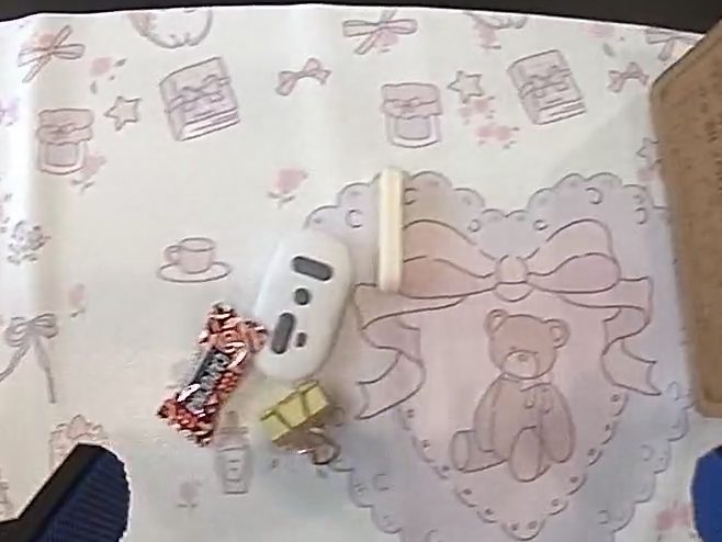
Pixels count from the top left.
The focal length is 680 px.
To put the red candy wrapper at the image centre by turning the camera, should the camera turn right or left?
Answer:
left
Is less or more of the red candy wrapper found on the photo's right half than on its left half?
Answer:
less
